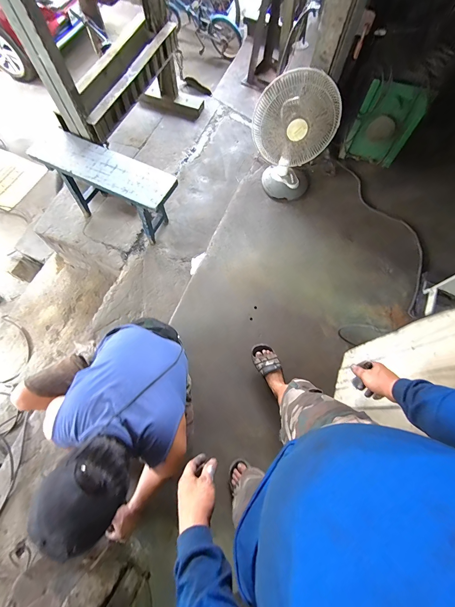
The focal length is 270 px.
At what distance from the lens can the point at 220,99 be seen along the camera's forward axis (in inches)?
94.33

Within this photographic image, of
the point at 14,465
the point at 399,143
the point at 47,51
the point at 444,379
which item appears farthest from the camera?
the point at 399,143

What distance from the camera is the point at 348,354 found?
1313mm

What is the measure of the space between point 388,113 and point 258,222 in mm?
893

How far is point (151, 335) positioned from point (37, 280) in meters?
1.854

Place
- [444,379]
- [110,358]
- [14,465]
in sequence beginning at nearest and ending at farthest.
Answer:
[444,379] → [110,358] → [14,465]

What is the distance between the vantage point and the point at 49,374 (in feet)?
3.511

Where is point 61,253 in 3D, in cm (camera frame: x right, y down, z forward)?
(-123.9, -37.5, 202.8)

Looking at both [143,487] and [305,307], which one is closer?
[143,487]

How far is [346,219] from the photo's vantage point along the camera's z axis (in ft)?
5.414

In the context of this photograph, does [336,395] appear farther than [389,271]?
No

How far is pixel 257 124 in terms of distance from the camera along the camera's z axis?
4.318 ft

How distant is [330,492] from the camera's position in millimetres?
272

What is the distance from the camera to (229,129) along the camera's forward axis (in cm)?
223.2

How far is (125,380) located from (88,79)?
188.6 centimetres

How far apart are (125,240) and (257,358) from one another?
1.223 m

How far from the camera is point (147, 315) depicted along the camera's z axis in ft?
5.573

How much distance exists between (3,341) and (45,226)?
3.430 feet

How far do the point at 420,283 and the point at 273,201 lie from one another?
0.956 m

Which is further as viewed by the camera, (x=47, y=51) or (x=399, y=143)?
(x=399, y=143)

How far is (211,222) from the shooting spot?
6.263 ft

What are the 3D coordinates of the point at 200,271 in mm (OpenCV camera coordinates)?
(-150, -179, 1519)

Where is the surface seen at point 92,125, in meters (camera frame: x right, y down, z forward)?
(-0.748, -0.987, 1.509)
